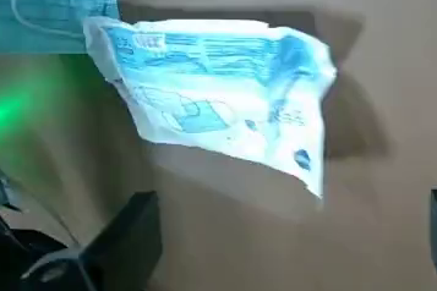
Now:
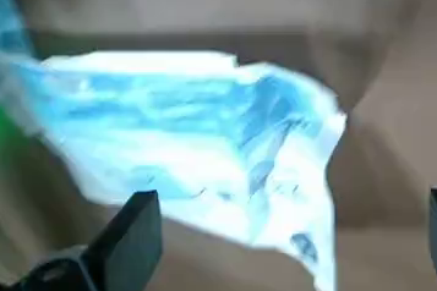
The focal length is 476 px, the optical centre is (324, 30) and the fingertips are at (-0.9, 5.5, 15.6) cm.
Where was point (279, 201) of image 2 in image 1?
[287, 126]
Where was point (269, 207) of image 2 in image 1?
[280, 131]
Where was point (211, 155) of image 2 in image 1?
[244, 92]
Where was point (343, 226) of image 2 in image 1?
[330, 154]
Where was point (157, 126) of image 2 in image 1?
[208, 72]
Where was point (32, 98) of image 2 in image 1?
[119, 51]
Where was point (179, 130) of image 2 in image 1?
[224, 74]
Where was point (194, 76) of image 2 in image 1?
[238, 34]
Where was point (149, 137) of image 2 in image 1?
[202, 80]
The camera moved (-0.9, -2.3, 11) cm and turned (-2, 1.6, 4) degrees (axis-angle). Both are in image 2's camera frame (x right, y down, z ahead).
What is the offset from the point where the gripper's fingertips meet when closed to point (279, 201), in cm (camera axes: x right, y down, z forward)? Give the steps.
Match in image 1: (287, 126)
Lens distortion: small
Without the rotation = (287, 126) rotated by (2, -1.6, -4) degrees = (280, 112)
Shift in y = 112 - 201 = -89 px
Pixels from centre = 112 - 30 = 82 px
Depth = (focal length * move down - pixels from centre * move ahead) / shift = (476 * (-2.3) - 82 * 11) / (-89) = (-1094.8 - 902) / (-89) = -1996.8 / (-89) = 22.4 cm
Right of the camera = (x - centre x) * depth / focal length = (279 - 324) * 22.4 / 476 = -2.1 cm
Down from the camera = (y - centre y) * depth / focal length = (201 - 30) * 22.4 / 476 = 8.0 cm
Offset = (right, down, depth) - fingertips = (-2.1, 8.0, 22.4) - (-0.9, 5.5, 15.6) = (-1.2, 2.5, 6.8) cm
Would the fingertips close on that exact spot? no
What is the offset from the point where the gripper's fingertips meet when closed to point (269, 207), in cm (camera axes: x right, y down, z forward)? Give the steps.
Match in image 1: (280, 131)
Lens distortion: small
Without the rotation = (280, 131) rotated by (2, -1.6, -4) degrees = (273, 117)
Shift in y = 117 - 207 = -90 px
Pixels from centre = 117 - 30 = 87 px
Depth = (focal length * move down - pixels from centre * move ahead) / shift = (476 * (-2.3) - 87 * 11) / (-90) = (-1094.8 - 957) / (-90) = -2051.8 / (-90) = 22.8 cm
Right of the camera = (x - centre x) * depth / focal length = (269 - 324) * 22.8 / 476 = -2.6 cm
Down from the camera = (y - centre y) * depth / focal length = (207 - 30) * 22.8 / 476 = 8.5 cm
Offset = (right, down, depth) - fingertips = (-2.6, 8.5, 22.8) - (-0.9, 5.5, 15.6) = (-1.7, 3.0, 7.2) cm
Would the fingertips close on that exact spot? no
